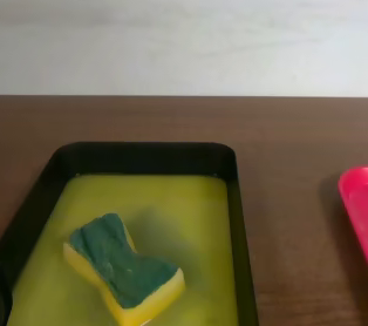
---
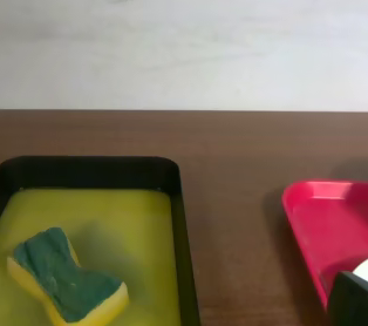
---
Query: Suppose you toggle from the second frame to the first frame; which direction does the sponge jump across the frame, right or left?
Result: right
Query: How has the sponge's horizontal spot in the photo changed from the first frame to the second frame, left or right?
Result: left
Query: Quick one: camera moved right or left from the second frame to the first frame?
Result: left
